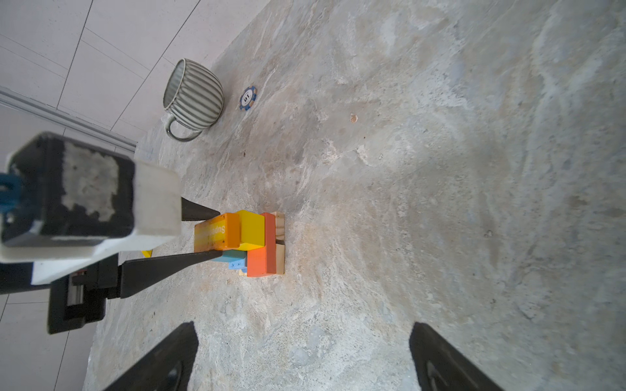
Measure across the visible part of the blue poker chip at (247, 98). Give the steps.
True size ≈ 4.0 cm
Edge pixels: (242, 109), (254, 86)
Size in pixels = √((254 − 242)² + (109 − 86)²) = 26 px
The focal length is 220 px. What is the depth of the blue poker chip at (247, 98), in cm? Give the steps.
Distance from the camera = focal length × true size / size in pixels = 220 × 4.0 / 26 = 33.8 cm
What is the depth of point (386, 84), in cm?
21.1
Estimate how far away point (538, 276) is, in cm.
12.5
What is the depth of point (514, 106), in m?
0.148
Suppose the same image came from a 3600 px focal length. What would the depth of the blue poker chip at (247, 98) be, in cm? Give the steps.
Distance from the camera = focal length × true size / size in pixels = 3600 × 4.0 / 26 = 553.8 cm
